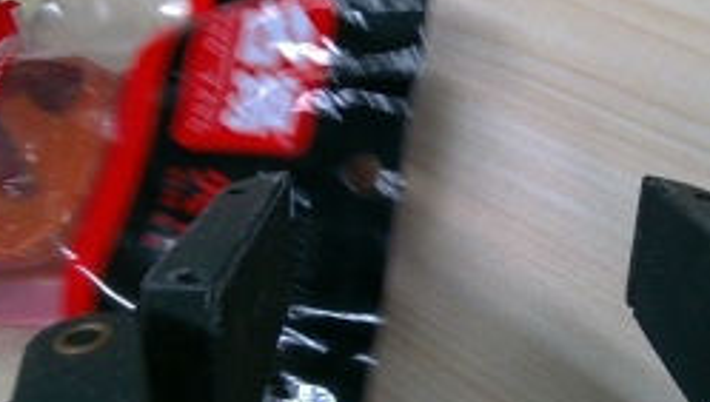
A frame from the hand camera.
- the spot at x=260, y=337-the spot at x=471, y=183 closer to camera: spot at x=260, y=337
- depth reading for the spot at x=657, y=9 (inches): 6.1
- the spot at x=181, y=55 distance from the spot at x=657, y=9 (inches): 4.8
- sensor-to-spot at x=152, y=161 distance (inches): 5.8
